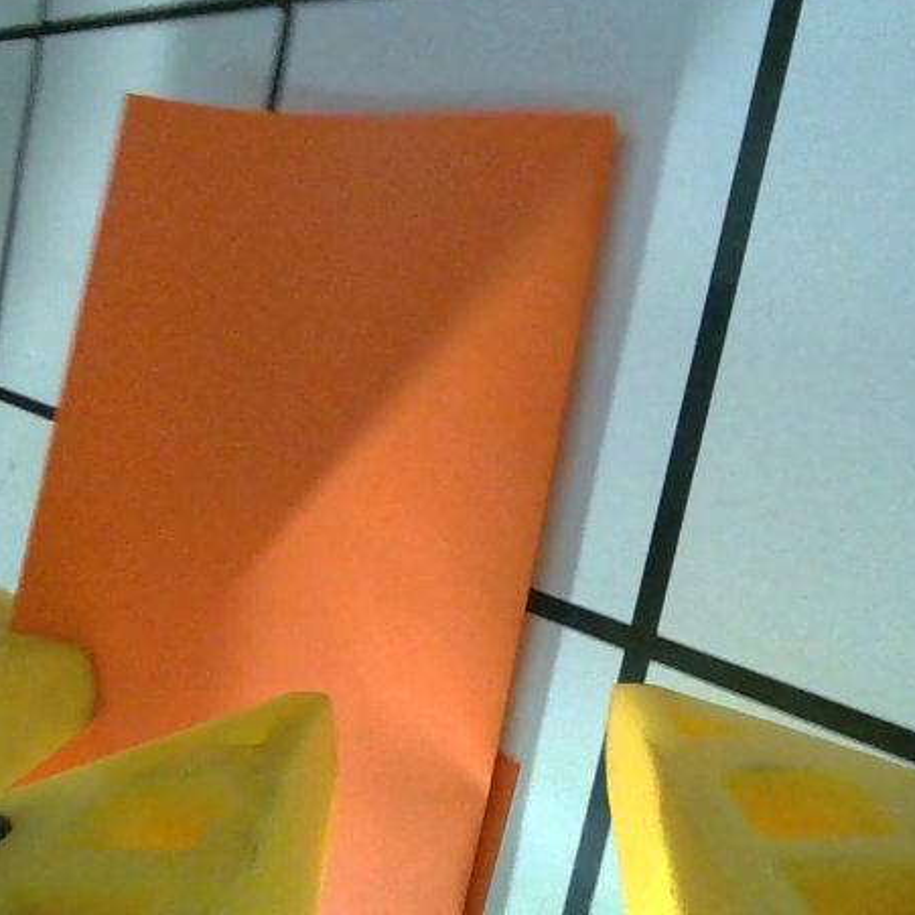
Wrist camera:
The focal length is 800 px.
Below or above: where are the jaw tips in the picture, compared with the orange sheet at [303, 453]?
Below.

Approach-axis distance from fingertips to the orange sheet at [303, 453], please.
6 centimeters.

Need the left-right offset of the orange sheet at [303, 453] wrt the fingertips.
Left 3 centimeters.

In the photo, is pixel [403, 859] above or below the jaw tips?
Below.

